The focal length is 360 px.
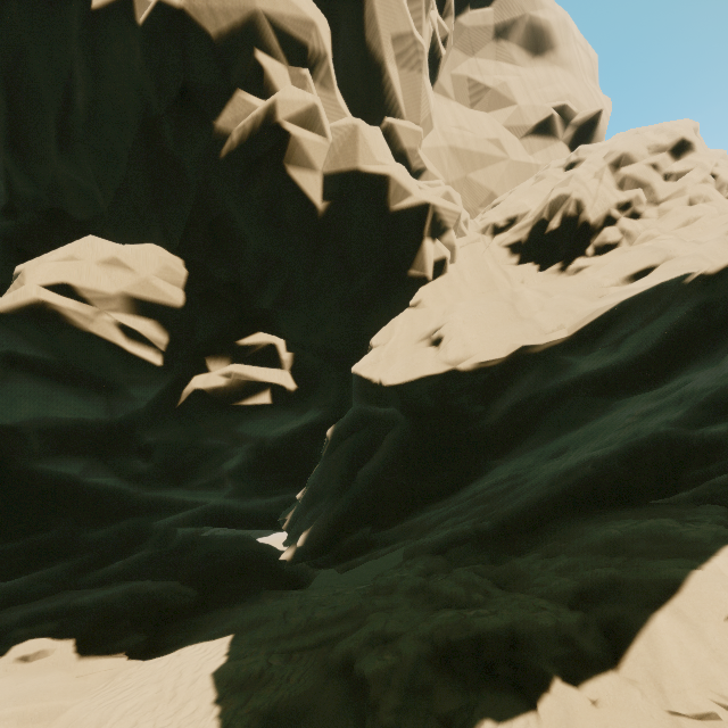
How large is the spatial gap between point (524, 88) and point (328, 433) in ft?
73.8

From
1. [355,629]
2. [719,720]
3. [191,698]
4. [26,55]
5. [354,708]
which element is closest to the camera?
[719,720]

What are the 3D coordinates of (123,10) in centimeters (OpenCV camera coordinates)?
(-654, -960, 989)

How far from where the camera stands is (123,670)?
991cm

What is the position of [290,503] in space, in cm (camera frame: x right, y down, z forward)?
(-293, 557, 1455)

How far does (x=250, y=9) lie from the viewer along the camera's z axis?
9938mm

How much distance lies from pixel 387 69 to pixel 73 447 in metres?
16.8

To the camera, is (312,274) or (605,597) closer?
(605,597)

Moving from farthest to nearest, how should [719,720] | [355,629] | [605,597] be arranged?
[355,629]
[605,597]
[719,720]

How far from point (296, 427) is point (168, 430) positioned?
4.09 metres

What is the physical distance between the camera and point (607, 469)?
13.5 meters

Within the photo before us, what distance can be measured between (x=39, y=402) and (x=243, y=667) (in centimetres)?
888

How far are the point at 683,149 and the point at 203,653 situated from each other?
20254 mm

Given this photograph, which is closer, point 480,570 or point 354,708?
point 354,708

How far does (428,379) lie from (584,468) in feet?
36.1

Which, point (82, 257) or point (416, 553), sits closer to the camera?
point (82, 257)

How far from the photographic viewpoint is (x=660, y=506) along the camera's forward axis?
11875mm

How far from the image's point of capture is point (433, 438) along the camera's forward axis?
643cm

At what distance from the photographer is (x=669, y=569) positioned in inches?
299

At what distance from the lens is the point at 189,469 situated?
39.4 ft

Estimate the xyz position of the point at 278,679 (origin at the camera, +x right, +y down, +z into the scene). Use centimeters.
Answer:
(-196, 722, 833)

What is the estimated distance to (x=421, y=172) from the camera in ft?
52.8

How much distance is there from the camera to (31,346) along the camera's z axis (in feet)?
28.0
